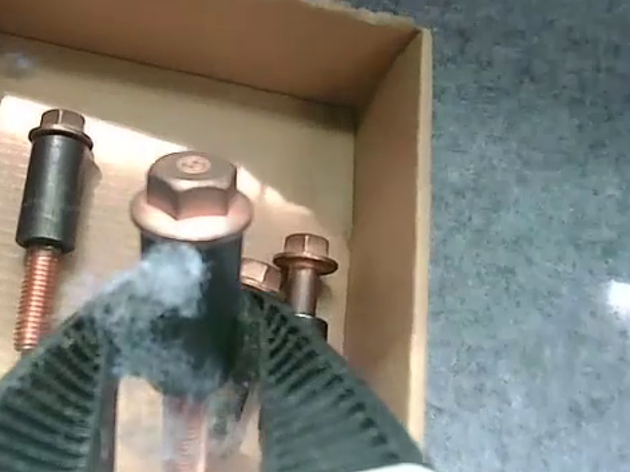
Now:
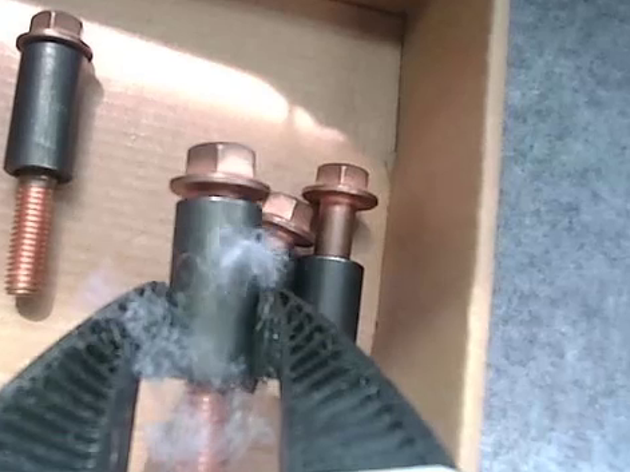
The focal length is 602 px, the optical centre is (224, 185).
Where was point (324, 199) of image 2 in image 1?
[292, 265]
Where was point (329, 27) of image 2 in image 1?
[293, 120]
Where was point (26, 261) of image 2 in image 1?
[32, 320]
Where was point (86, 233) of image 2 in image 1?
[84, 297]
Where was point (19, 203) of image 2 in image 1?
[27, 270]
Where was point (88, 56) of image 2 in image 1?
[89, 146]
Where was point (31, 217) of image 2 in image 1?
[38, 281]
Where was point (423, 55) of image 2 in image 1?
[371, 142]
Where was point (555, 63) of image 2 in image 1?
[486, 148]
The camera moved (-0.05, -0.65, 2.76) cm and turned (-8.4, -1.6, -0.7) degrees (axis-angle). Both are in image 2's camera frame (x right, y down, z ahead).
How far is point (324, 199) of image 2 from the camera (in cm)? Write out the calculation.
Match in image 1: (292, 265)
Lens distortion: small
With the camera's turn undone = (292, 265) rotated by (8.4, 1.6, 0.7) degrees = (308, 177)
Disparity in y = 177 - 199 = -22 px
Pixels from centre = 177 - 185 = -8 px
Depth = (focal length * move down - pixels from centre * move ahead) / disparity = (602 * (-0.65) - (-8) * 2.76) / (-22) = (-391.3 - (-22.08)) / (-22) = -369.22 / (-22) = 16.8 cm
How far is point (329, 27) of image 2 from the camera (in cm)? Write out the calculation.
Match in image 1: (293, 120)
Lens distortion: small
With the camera's turn undone = (293, 120) rotated by (8.4, 1.6, 0.7) degrees = (314, 29)
Disparity in x = 314 - 329 = -15 px
Pixels from centre = 314 - 224 = 90 px
Depth = (focal length * move right - pixels from centre * move ahead) / disparity = (602 * (-0.05) - 90 * 2.76) / (-15) = (-30.1 - 248.4) / (-15) = -278.5 / (-15) = 18.6 cm
